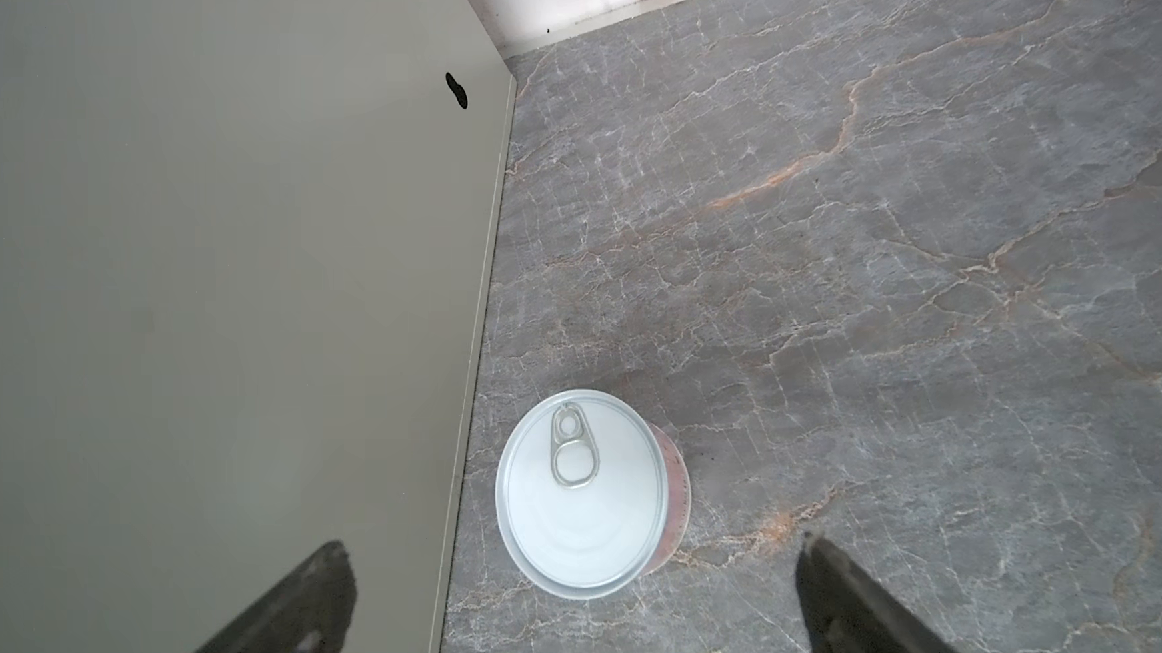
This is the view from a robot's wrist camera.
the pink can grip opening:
7.5 cm
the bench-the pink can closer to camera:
the bench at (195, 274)
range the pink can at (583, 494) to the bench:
15.8 cm
